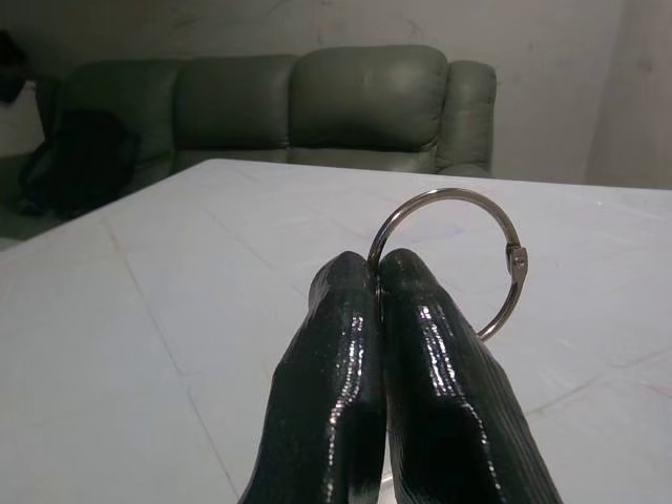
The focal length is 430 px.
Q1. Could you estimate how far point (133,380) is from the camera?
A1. 27.6cm.

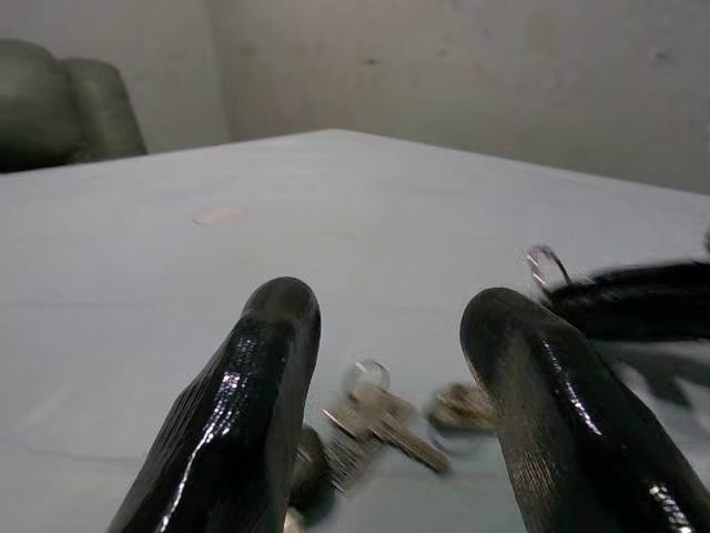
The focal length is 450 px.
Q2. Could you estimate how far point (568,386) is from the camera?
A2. 6.5cm.

